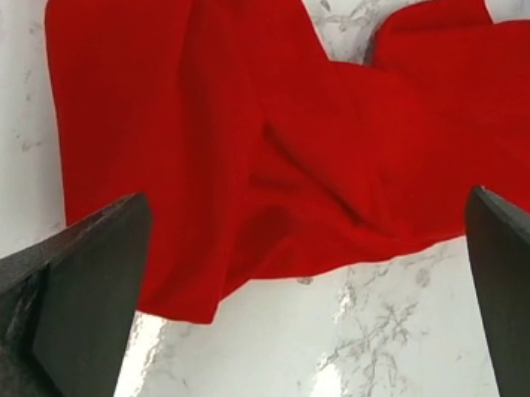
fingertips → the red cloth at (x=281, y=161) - 0.183 m
